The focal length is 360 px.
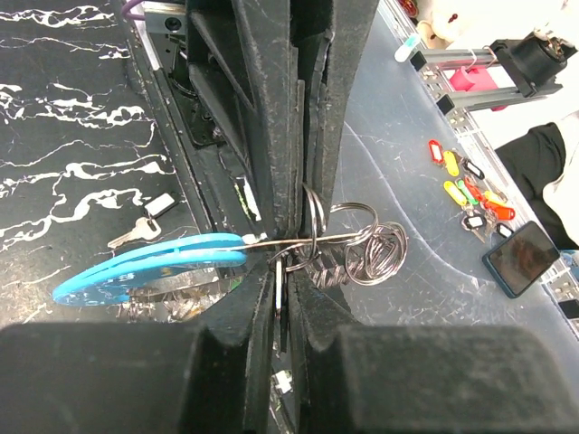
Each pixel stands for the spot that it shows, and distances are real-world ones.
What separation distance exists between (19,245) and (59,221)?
0.128ft

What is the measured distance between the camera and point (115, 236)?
359 millimetres

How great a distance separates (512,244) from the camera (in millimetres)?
584

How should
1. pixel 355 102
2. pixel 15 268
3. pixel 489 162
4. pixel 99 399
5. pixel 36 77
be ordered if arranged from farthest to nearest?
pixel 489 162, pixel 355 102, pixel 36 77, pixel 15 268, pixel 99 399

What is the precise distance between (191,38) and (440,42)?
7.685 ft

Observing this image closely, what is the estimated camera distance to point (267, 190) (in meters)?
0.10

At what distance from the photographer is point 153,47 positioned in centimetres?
47.2

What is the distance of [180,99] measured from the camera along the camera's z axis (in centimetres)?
45.2

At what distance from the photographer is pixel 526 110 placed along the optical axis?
2.794 ft

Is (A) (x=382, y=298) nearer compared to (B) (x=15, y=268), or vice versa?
(B) (x=15, y=268)

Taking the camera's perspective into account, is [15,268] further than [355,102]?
No

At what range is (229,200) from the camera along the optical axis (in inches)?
16.79

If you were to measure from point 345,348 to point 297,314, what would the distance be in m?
0.06

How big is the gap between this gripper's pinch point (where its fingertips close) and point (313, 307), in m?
0.06

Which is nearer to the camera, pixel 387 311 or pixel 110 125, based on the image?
pixel 110 125

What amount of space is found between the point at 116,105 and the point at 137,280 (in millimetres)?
353

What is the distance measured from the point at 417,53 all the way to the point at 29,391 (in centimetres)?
80.2

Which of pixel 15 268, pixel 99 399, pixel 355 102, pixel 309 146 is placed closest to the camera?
pixel 99 399

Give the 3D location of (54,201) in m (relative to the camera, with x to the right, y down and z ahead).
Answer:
(-0.228, -0.018, 0.350)

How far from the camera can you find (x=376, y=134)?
57.9cm

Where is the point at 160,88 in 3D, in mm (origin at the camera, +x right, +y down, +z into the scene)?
(-157, -168, 452)

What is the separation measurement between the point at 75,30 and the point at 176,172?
0.23m

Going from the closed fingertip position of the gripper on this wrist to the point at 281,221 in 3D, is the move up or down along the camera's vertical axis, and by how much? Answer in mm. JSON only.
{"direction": "up", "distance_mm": 18}

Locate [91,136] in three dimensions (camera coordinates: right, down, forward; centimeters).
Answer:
(-21.3, -9.2, 39.2)

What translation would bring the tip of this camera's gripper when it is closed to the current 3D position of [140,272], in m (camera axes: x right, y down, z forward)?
(-0.049, 0.000, -0.023)

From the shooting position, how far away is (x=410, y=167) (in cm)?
57.9

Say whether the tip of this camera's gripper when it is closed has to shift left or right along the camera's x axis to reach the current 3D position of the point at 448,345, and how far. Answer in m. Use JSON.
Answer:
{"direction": "right", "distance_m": 0.017}
